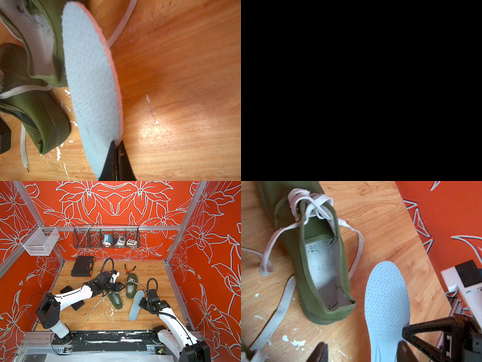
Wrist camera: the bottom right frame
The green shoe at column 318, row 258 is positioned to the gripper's left.
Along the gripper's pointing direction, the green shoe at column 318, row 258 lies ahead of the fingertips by 172 mm.
